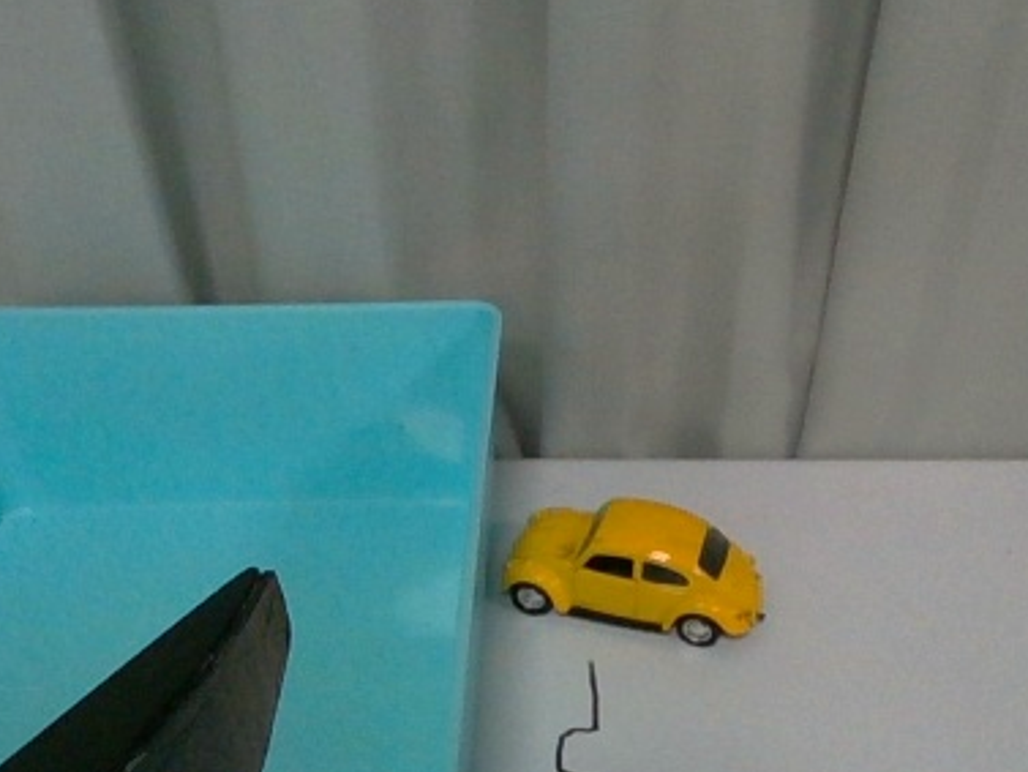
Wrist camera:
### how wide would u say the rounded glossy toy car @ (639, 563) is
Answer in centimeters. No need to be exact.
Roughly 5 centimeters.

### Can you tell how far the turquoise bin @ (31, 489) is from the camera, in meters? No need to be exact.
That's 0.49 meters.

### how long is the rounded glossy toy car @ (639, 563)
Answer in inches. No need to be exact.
Approximately 4 inches.

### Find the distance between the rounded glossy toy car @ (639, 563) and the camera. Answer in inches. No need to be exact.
Roughly 17 inches.

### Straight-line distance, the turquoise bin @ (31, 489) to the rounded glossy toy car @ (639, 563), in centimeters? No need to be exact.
Around 28 centimeters.

